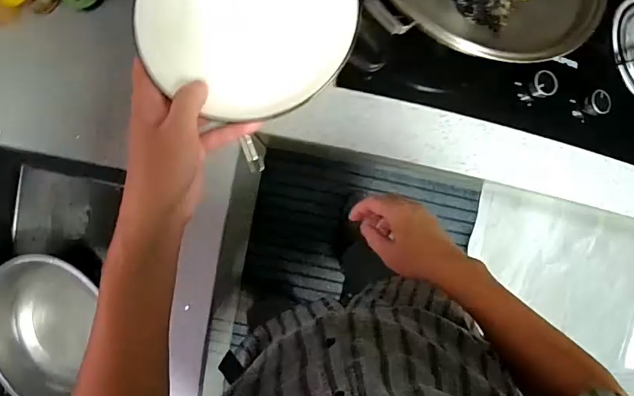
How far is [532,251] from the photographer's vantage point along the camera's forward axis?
4.910 ft

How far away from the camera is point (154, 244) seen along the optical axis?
0.330 meters

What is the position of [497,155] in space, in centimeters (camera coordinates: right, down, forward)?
(27.4, -6.6, 67.7)

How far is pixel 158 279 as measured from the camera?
0.343 m

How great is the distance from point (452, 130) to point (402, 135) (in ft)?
0.251

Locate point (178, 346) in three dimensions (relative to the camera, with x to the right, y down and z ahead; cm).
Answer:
(-20.7, 22.0, 65.6)

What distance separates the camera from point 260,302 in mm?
1399

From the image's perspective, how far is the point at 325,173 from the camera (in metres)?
1.466

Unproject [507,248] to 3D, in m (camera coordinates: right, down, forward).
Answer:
(0.640, 0.169, 1.488)

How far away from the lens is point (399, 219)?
0.511 meters

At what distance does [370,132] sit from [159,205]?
403 millimetres

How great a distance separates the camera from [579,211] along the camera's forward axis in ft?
4.833

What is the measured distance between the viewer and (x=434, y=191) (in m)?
1.469

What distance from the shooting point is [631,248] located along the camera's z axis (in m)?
1.510
